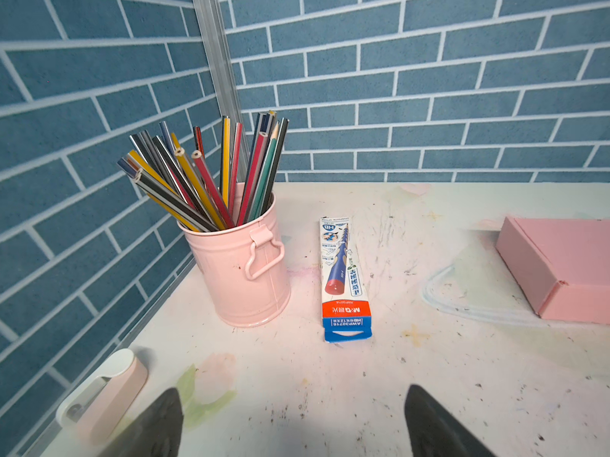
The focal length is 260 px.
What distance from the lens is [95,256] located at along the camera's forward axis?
0.941 feet

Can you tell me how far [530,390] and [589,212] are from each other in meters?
0.316

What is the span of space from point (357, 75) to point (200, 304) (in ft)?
1.444

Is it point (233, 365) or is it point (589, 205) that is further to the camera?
point (589, 205)

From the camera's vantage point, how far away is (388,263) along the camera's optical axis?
33.0cm

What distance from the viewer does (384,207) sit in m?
0.444

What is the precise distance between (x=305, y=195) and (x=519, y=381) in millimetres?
387

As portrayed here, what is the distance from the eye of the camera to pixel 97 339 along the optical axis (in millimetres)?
289

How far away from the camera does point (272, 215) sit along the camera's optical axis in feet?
0.767

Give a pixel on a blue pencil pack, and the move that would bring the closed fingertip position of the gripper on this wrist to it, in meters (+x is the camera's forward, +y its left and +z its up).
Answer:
[345, 285], offset (0.194, -0.050, -0.003)

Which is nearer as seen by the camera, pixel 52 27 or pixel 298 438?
pixel 298 438

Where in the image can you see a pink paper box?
[600,257]

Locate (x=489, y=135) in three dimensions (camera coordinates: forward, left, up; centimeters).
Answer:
(47.9, -31.9, 14.9)

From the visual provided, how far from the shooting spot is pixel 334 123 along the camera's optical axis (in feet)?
1.744

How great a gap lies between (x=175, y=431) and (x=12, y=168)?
283 mm

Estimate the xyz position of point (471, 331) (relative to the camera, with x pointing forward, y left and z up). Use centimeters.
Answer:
(24.5, -15.6, -9.2)

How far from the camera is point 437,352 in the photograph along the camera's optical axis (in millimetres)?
230

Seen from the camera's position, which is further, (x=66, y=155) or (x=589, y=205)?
(x=589, y=205)

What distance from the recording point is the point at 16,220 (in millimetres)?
219
